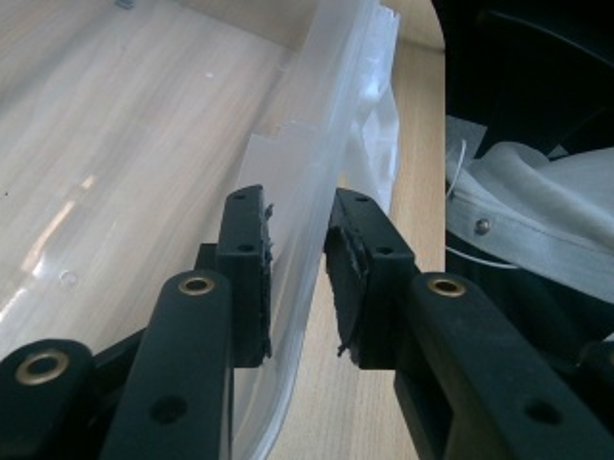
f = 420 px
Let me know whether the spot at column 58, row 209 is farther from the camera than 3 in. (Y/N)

Y

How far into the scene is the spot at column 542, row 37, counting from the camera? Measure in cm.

39.3 cm

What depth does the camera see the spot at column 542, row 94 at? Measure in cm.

42.6 cm

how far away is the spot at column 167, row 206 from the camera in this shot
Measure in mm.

199 mm

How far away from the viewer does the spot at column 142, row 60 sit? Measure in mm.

255 mm

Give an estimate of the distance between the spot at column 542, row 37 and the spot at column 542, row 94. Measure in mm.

56 mm

